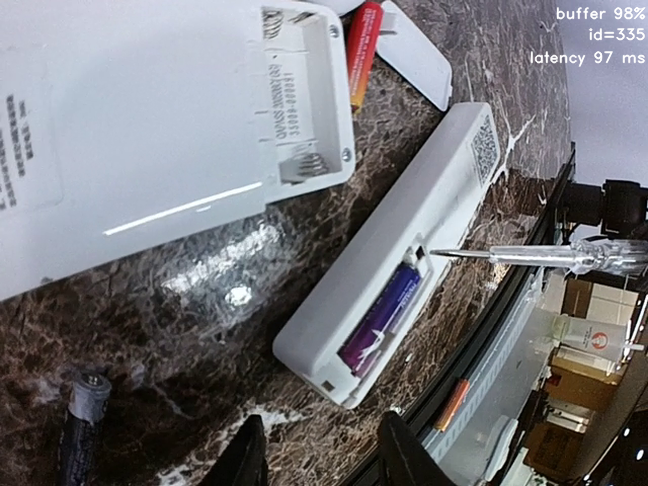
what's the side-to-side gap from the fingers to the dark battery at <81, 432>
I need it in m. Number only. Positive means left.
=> +0.057
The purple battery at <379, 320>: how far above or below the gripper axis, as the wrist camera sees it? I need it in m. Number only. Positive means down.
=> -0.018
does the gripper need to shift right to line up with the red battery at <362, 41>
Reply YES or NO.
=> YES
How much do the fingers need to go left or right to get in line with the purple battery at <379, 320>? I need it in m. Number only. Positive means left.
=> -0.019
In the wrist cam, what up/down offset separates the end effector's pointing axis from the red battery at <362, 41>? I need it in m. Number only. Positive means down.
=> -0.107
